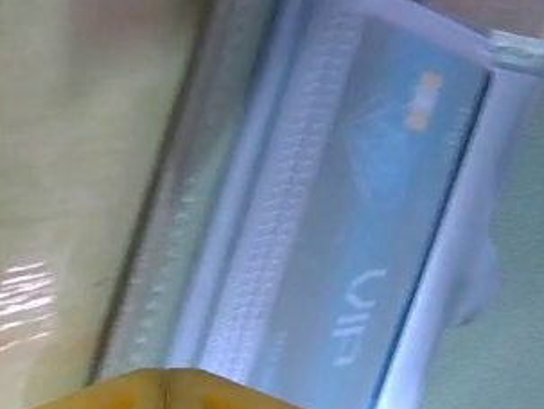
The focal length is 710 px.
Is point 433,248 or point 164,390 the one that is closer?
point 164,390

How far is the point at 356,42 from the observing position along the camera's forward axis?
11.6 cm

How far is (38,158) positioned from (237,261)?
0.038 m

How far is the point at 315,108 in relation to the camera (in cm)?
11.5

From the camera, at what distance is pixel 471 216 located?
0.480 feet

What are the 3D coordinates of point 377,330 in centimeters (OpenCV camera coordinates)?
(2.0, 2.4, 14.5)

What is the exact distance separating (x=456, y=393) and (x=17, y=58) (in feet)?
0.358

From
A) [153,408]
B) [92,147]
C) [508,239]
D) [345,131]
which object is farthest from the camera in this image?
[508,239]

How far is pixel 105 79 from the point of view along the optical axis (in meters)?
0.097

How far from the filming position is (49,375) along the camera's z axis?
0.110m

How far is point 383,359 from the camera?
149 millimetres

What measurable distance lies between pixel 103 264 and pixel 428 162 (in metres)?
0.064

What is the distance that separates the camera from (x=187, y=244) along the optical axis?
11.4cm

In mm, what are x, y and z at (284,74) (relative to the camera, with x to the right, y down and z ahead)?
(2, -20, 111)

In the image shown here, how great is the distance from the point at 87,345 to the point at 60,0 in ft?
0.183

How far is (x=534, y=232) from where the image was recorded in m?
0.141

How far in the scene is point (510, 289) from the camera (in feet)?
0.470

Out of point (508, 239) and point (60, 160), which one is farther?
point (508, 239)

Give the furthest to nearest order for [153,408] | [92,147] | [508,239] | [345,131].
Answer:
[508,239]
[345,131]
[92,147]
[153,408]

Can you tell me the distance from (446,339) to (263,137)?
0.210 feet

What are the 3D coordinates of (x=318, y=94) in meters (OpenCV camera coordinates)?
(0.007, -0.018, 0.115)

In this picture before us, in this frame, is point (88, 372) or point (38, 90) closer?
point (38, 90)

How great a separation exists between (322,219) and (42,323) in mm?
50
